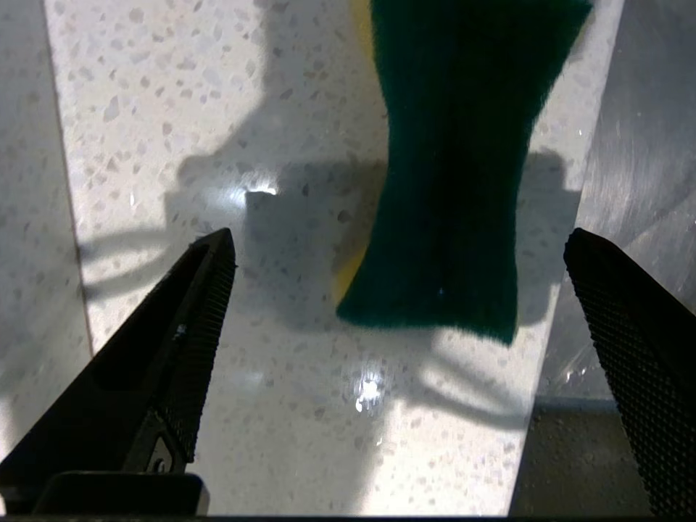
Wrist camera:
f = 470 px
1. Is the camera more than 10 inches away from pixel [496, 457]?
no
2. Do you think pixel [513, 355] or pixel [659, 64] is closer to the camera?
pixel [513, 355]
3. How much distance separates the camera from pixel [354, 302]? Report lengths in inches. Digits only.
5.9
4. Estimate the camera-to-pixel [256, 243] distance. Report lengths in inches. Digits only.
5.9
